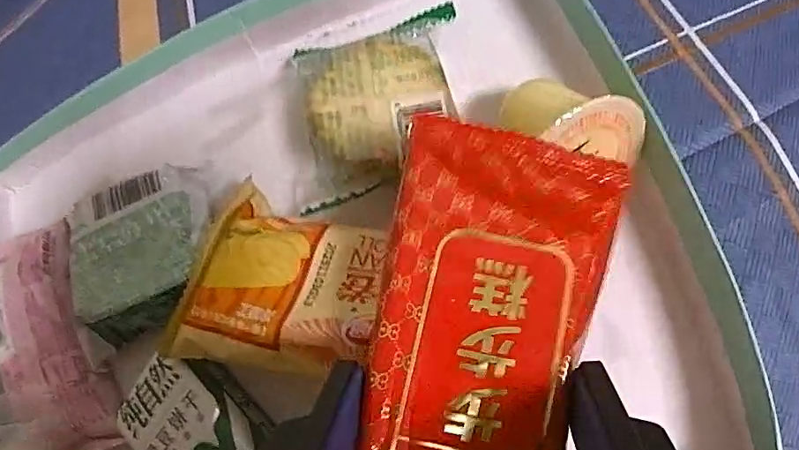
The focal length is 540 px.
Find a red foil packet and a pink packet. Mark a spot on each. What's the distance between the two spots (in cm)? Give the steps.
Red foil packet: pixel (503, 224), depth ≈ 12.4 cm
Pink packet: pixel (52, 383), depth ≈ 15.9 cm
Offset across the image ≈ 17.6 cm
Depth offset = 15.9 - 12.4 = 3.5 cm
Total distance = √(offset across the image² + depth offset²) = √(17.6² + 3.5²) = 17.9 cm
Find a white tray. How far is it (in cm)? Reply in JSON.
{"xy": [213, 96], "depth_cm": 21.8}
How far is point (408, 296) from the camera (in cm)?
12.0
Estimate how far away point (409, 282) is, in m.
0.121
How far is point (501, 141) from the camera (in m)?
0.130
